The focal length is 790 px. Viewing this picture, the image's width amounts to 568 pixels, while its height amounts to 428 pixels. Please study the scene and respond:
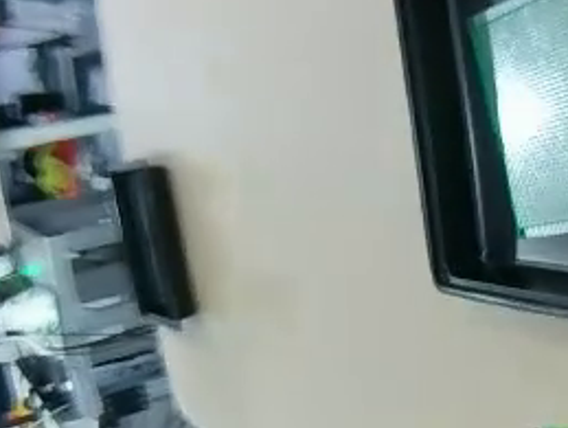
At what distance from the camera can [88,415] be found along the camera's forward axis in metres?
2.41

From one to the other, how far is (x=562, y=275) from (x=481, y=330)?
3.41 inches

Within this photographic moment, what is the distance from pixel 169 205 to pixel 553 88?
0.54 m

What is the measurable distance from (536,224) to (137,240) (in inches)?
24.23

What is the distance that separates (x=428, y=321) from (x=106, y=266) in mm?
2113

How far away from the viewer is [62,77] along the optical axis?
132.42 inches

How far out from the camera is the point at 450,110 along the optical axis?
16.34 inches

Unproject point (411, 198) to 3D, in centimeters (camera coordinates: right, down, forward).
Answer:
(7.8, -1.0, 48.2)

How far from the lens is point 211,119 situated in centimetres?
71.5

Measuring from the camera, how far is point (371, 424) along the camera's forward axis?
0.58 metres

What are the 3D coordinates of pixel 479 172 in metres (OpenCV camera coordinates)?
(0.105, -0.023, 0.420)

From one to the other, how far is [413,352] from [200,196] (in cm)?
32.8

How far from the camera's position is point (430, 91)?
0.41m

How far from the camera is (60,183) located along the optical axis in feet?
13.34

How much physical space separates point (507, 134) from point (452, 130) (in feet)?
0.10

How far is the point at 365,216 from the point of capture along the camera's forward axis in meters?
0.53

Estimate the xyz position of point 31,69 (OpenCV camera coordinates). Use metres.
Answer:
(-1.321, -0.760, 3.969)

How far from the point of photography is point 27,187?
4.45 m
